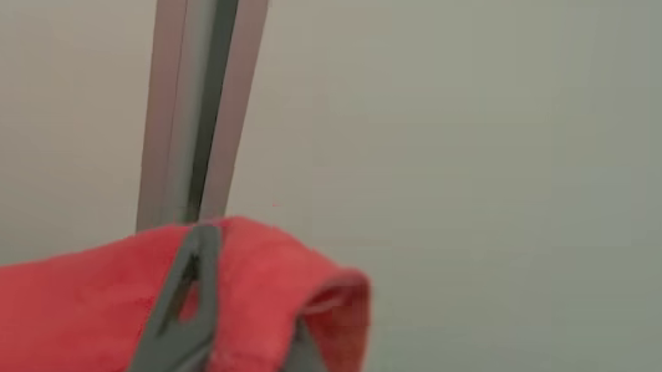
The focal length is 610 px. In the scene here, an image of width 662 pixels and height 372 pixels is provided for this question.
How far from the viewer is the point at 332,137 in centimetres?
40.4

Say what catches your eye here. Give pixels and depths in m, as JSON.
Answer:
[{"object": "pale wall", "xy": [619, 141], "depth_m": 0.402}]

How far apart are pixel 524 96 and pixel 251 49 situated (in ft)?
0.55

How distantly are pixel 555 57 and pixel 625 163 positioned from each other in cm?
8.5

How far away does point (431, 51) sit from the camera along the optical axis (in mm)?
378

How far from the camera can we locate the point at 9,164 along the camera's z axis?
41.3 centimetres

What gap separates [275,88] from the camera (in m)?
0.39

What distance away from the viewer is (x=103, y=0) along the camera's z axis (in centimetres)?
36.1

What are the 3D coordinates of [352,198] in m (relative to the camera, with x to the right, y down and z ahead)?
(0.014, 0.008, 0.425)

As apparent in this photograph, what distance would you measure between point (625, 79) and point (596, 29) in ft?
0.12

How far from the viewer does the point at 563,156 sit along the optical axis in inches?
16.05

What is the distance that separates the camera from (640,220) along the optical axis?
427 mm

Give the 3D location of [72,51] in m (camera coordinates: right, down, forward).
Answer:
(-0.165, -0.088, 0.376)

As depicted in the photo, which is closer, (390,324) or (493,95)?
(493,95)

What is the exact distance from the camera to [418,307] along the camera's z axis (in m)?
0.47

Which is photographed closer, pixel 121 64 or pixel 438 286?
pixel 121 64

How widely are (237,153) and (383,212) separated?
10.8 centimetres
